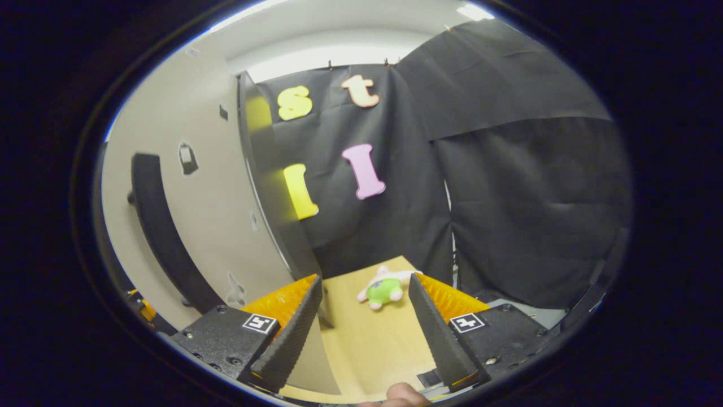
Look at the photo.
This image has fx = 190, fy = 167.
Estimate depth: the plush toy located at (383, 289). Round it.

54 centimeters

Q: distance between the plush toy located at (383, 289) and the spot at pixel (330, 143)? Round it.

73 centimeters

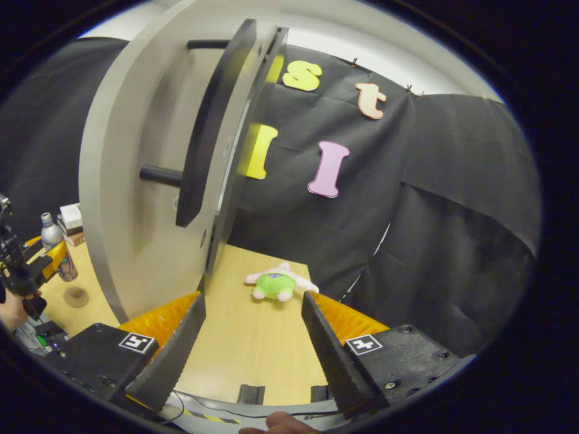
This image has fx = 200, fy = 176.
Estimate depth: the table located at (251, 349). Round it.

38 centimeters

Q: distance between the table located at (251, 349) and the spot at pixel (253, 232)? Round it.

62 centimeters

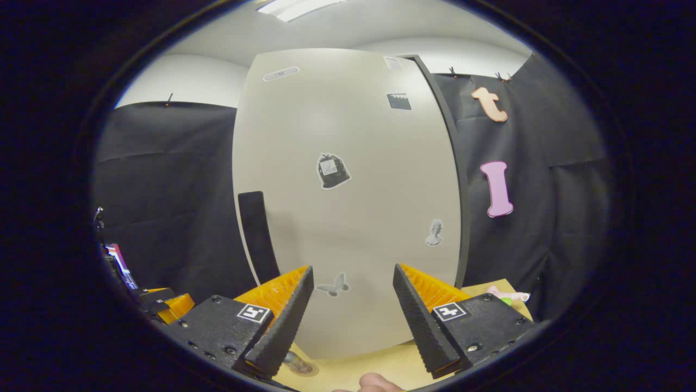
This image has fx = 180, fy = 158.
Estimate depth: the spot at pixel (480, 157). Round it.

60 centimeters

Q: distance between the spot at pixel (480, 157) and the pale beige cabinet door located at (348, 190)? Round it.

72 centimeters

